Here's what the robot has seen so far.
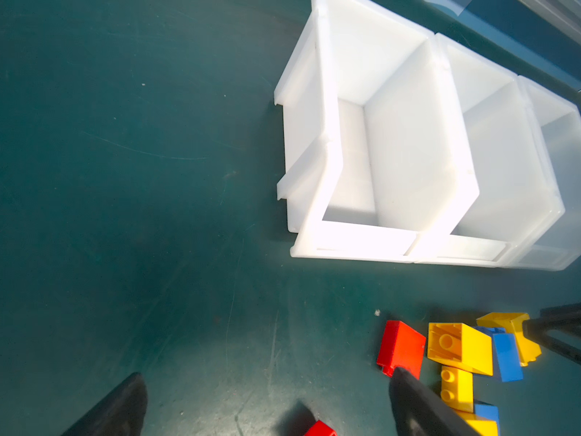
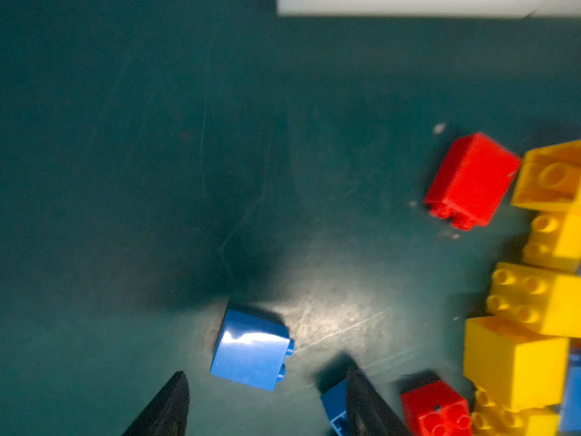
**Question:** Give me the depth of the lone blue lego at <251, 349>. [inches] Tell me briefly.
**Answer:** The lone blue lego at <251, 349> sits about 5.2 inches away.

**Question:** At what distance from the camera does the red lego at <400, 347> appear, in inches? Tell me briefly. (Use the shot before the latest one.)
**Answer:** Somewhere near 8.3 inches.

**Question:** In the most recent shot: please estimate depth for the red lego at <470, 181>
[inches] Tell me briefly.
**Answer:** Somewhere near 5.8 inches.

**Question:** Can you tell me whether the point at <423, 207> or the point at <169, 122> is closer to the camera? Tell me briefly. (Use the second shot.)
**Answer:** The point at <169, 122>.

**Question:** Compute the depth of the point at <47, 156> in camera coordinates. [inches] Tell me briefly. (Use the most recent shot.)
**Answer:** Roughly 4.7 inches.

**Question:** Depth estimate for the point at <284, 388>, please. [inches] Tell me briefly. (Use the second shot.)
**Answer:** It's 6.1 inches away.

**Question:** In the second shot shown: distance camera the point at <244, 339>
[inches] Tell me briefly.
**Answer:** I'd estimate 5.2 inches.

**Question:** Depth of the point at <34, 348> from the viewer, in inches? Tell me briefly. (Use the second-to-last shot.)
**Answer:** I'd say 4.7 inches.

